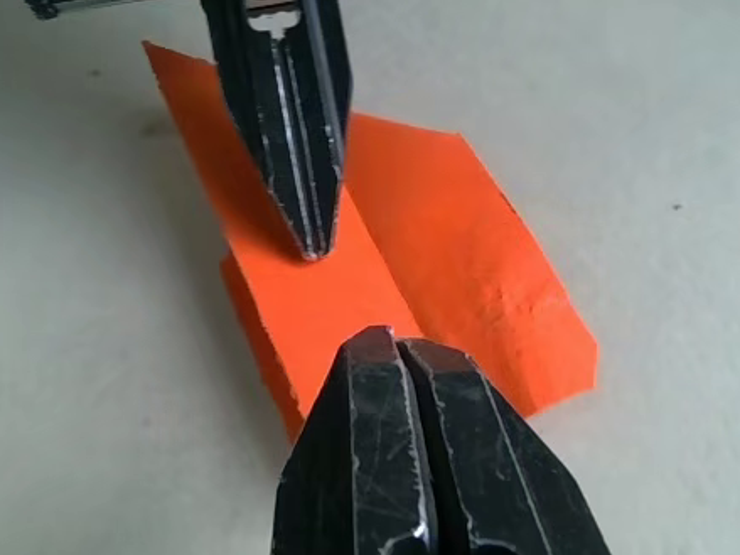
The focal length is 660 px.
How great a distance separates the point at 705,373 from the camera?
157mm

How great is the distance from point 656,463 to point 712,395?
0.023 metres

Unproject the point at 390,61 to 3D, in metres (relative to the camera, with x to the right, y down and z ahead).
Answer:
(0.007, -0.071, 0.217)

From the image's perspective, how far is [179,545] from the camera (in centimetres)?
13.9

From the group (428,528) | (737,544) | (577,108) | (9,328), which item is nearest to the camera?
(428,528)

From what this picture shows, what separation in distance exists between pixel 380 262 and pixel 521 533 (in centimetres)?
10.8

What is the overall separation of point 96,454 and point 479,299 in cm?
9.6

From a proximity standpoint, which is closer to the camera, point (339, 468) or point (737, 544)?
point (339, 468)

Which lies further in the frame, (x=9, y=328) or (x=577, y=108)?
(x=577, y=108)

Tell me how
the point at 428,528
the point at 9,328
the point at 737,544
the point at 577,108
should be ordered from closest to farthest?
the point at 428,528
the point at 737,544
the point at 9,328
the point at 577,108

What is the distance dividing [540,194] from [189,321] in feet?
0.333

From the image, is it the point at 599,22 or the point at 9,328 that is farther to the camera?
the point at 599,22

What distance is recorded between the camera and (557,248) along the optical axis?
0.580ft

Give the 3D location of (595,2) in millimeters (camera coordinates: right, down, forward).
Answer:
(79, -96, 231)

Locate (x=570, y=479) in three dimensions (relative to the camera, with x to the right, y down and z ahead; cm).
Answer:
(2.1, 2.1, 6.8)

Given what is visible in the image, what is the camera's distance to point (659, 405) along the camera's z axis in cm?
15.3

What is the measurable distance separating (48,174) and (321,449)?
16.1 centimetres

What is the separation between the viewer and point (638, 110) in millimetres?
203

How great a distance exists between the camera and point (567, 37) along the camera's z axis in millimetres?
221

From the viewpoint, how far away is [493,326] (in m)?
0.154

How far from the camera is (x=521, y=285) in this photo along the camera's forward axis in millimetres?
159

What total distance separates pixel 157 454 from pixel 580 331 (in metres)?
0.103

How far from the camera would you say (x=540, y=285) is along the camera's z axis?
0.525 ft
